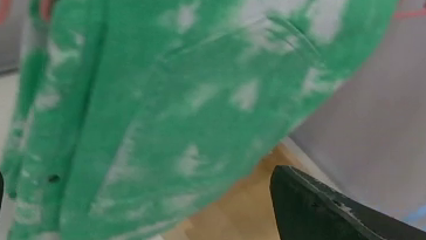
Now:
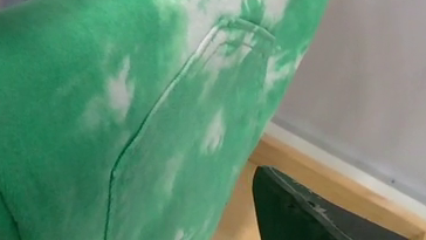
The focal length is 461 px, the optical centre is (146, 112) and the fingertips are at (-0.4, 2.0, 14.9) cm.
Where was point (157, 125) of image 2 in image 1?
[201, 52]
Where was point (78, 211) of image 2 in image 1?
[135, 64]
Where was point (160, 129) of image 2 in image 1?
[203, 57]
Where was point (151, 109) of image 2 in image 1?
[201, 39]
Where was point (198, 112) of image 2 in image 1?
[235, 67]
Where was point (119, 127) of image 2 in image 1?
[177, 35]
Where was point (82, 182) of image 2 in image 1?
[144, 49]
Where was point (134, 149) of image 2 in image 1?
[181, 54]
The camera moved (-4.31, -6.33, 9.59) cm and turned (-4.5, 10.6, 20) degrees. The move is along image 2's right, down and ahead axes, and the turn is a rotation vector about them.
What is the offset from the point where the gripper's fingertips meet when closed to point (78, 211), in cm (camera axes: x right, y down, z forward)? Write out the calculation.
Match in image 1: (135, 64)
Lens distortion: small
Without the rotation = (135, 64) rotated by (4.5, -10.6, -20) degrees = (26, 48)
Disparity in y = 48 - 211 = -163 px
Pixels from centre = 48 - 112 = -64 px
Depth = (focal length * move down - pixels from centre * move ahead) / disparity = (461 * (-6.33) - (-64) * 9.59) / (-163) = (-2918.13 - (-613.76)) / (-163) = -2304.37 / (-163) = 14.1 cm
Right of the camera = (x - centre x) * depth / focal length = (78 - 146) * 14.1 / 461 = -2.1 cm
Down from the camera = (y - centre y) * depth / focal length = (211 - 112) * 14.1 / 461 = 3.0 cm
Offset = (right, down, depth) - fingertips = (-2.1, 3.0, 14.1) - (-0.4, 2.0, 14.9) = (-1.7, 1.0, -0.8) cm
Between the fingers? yes
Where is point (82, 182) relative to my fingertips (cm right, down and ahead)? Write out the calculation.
Match in image 1: (144, 49)
Lens distortion: small
Without the rotation = (144, 49) rotated by (4.5, -10.6, -20) degrees = (30, 30)
Disparity in y = 30 - 182 = -152 px
Pixels from centre = 30 - 112 = -82 px
Depth = (focal length * move down - pixels from centre * move ahead) / disparity = (461 * (-6.33) - (-82) * 9.59) / (-152) = (-2918.13 - (-786.38)) / (-152) = -2131.75 / (-152) = 14.0 cm
Right of the camera = (x - centre x) * depth / focal length = (82 - 146) * 14.0 / 461 = -1.9 cm
Down from the camera = (y - centre y) * depth / focal length = (182 - 112) * 14.0 / 461 = 2.1 cm
Offset = (right, down, depth) - fingertips = (-1.9, 2.1, 14.0) - (-0.4, 2.0, 14.9) = (-1.5, 0.1, -0.9) cm
Between the fingers? yes
